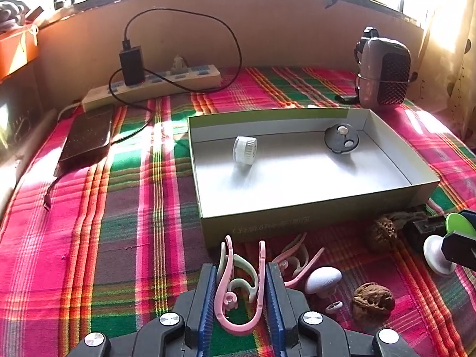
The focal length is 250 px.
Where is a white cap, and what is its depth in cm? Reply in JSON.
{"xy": [245, 148], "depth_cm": 23.3}
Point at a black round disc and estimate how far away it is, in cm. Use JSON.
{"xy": [341, 138], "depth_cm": 26.3}
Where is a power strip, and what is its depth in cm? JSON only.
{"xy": [158, 85], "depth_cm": 37.4}
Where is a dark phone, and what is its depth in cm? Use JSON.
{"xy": [86, 138], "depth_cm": 28.1}
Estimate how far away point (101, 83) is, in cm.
43.1
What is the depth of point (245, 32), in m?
0.44
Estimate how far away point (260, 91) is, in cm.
39.7
